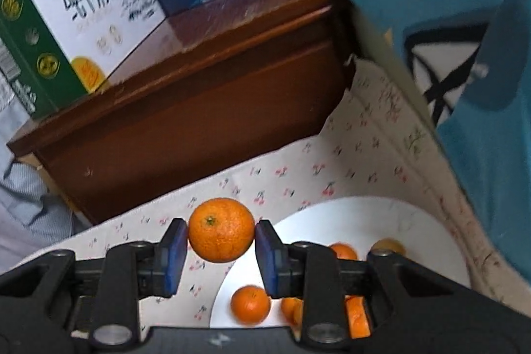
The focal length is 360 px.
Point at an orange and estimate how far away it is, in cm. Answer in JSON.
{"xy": [219, 224], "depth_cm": 13.7}
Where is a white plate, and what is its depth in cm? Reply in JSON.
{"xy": [358, 222], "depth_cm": 29.3}
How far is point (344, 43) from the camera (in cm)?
37.1
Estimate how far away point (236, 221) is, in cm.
13.8
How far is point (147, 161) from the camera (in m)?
0.475
